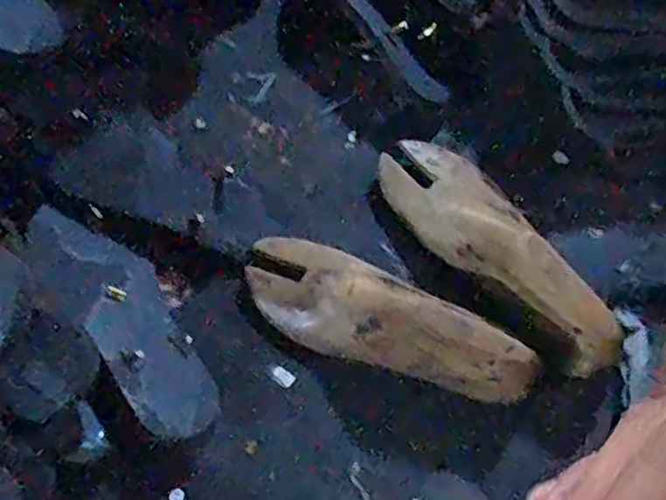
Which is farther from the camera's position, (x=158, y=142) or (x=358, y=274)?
(x=158, y=142)

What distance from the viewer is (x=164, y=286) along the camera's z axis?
549 millimetres

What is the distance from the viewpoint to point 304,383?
521 millimetres

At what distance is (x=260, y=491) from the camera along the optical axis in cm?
49.8

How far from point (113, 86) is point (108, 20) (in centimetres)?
5.6

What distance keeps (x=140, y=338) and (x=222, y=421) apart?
9.1cm

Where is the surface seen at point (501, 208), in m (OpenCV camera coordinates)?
(0.131, -0.032, 0.509)

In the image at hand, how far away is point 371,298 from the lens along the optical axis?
0.473 metres

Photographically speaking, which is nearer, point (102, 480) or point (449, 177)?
point (102, 480)

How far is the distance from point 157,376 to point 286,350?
101 mm

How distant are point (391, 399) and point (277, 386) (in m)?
0.091

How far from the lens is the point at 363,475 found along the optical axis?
0.499 meters

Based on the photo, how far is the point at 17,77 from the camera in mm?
530

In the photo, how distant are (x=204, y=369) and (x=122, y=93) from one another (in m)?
0.252

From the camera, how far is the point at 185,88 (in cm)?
60.5

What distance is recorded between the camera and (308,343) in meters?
0.520

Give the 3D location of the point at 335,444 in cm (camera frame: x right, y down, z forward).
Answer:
(0.2, 15.1, 50.8)

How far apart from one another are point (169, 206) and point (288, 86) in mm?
162

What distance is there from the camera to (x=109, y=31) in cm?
56.3

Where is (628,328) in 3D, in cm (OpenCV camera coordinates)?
(22.6, 6.0, 50.1)
